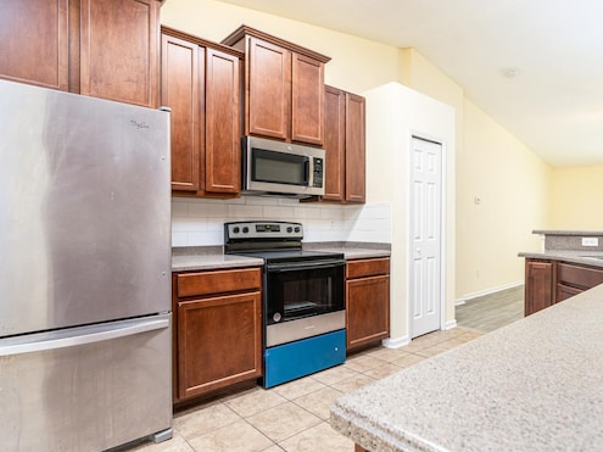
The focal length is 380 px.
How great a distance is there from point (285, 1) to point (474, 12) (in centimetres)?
182

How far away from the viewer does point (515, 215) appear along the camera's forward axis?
7.19 m

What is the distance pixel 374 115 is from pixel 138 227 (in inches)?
102

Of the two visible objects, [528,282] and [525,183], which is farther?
[525,183]

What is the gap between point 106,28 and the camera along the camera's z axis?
86.9 inches

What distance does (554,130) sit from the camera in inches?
258

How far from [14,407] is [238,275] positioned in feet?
4.08

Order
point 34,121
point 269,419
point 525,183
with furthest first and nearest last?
point 525,183
point 269,419
point 34,121

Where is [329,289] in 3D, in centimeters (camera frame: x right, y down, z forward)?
(24, 52, 307)

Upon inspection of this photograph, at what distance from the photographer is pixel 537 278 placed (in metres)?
2.88

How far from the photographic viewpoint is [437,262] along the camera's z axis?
403 centimetres

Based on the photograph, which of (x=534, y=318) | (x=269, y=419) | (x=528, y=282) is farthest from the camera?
(x=528, y=282)

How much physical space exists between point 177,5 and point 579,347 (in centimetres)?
330

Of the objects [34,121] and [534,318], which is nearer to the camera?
[534,318]

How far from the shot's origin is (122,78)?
7.35 feet

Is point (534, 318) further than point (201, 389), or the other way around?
point (201, 389)

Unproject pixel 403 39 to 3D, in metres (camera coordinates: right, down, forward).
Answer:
(1.16, -2.08, 4.24)

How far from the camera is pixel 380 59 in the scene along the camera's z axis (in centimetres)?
436

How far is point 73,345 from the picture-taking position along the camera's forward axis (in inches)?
70.4

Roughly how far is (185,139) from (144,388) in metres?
1.52

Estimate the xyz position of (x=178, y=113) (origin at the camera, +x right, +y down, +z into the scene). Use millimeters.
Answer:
(-788, -724, 2561)

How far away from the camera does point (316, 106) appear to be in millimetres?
3240

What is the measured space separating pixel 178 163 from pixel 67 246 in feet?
3.12
